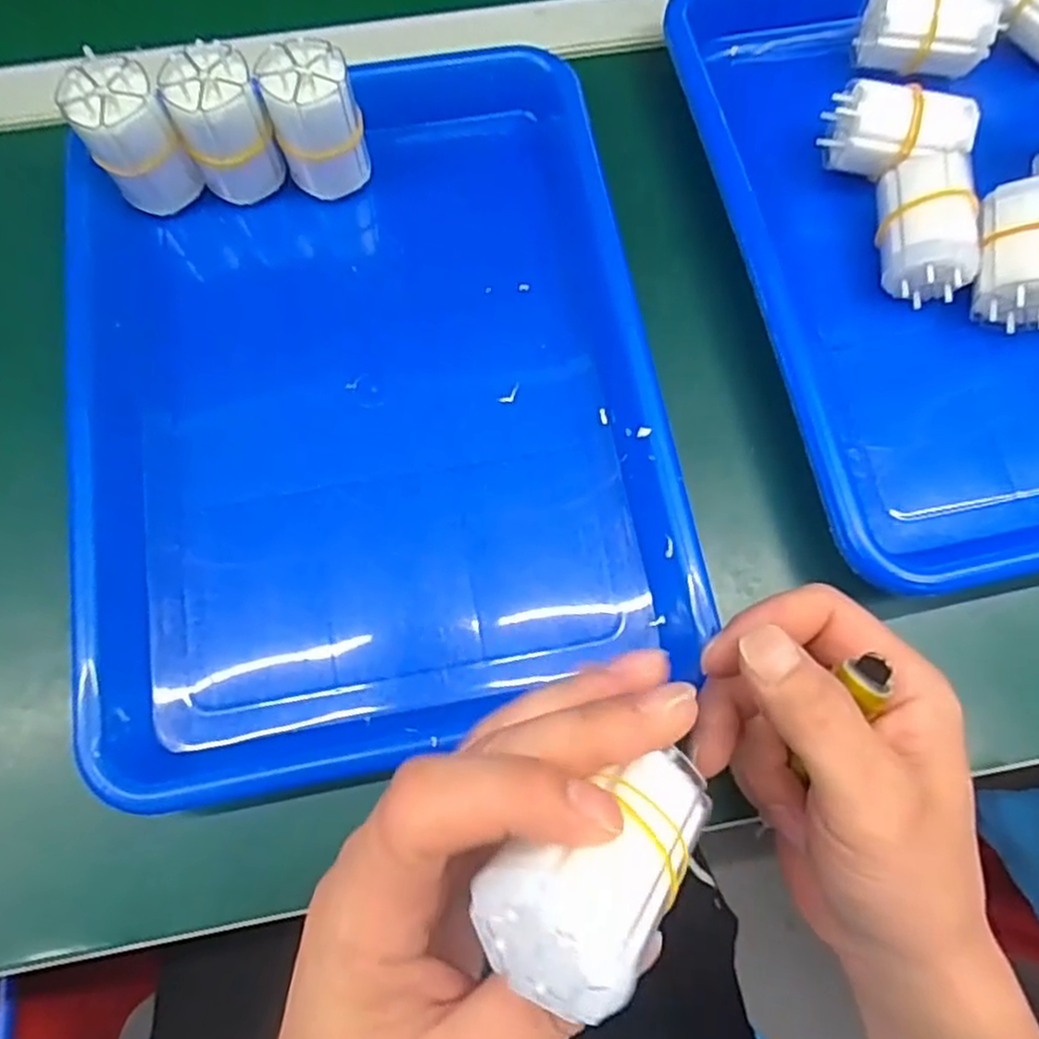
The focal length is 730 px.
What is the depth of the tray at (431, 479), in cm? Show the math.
Opposite edges: (393, 61), (393, 767)
Real size ~ 31.8 cm
Size in pixels = 767 - 61 = 706 px
Distance from the camera = focal length * real size / size in pixels = 730 * 31.8 / 706 = 32.9 cm
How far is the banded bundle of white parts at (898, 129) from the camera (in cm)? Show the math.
Opposite edges: (821, 118), (973, 147)
Real size ~ 7.3 cm
Size in pixels = sqrt((973 - 821)**2 + (147 - 118)**2) = 155 px
Distance from the camera = focal length * real size / size in pixels = 730 * 7.3 / 155 = 34.4 cm
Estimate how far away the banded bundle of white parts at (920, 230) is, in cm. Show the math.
Opposite edges: (918, 155), (918, 308)
Real size ~ 7.2 cm
Size in pixels = 308 - 155 = 153 px
Distance from the camera = focal length * real size / size in pixels = 730 * 7.2 / 153 = 34.4 cm
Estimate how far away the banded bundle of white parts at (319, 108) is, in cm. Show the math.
Opposite edges: (288, 38), (337, 200)
Real size ~ 8.0 cm
Size in pixels = sqrt((337 - 288)**2 + (200 - 38)**2) = 169 px
Distance from the camera = focal length * real size / size in pixels = 730 * 8.0 / 169 = 34.6 cm
